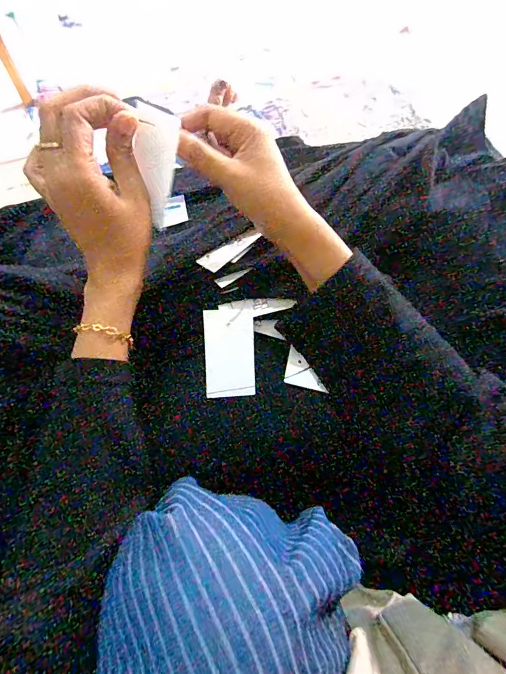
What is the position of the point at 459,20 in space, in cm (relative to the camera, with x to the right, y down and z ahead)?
(62.4, -95.5, 122.4)

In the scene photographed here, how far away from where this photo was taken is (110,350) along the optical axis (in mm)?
300

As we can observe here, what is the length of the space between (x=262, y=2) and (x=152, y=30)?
1.393ft

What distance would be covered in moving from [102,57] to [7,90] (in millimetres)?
298

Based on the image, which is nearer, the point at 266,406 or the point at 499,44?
the point at 266,406

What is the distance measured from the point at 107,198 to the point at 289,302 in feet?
0.59

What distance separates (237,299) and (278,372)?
0.08 m

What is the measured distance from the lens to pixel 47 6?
1457 millimetres

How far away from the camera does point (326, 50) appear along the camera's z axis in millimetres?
1205

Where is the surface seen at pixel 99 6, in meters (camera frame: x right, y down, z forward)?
(-0.559, -1.207, 1.479)

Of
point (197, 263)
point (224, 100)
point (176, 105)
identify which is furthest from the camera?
point (176, 105)

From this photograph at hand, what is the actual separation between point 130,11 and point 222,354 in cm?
166.9

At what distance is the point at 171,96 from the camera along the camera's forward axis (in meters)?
1.16

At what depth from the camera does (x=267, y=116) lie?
1.696ft

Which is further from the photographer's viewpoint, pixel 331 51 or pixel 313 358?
pixel 331 51

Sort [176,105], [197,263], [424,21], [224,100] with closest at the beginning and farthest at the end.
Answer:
[197,263], [224,100], [176,105], [424,21]

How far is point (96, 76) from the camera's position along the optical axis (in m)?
1.19

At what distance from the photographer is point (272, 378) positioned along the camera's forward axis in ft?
1.25

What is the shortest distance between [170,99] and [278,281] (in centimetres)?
101.7

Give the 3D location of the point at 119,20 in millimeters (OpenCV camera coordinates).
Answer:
(-465, -1103, 1412)

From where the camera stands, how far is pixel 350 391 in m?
0.37

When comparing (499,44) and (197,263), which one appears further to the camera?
(499,44)

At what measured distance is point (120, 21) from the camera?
140.1 centimetres
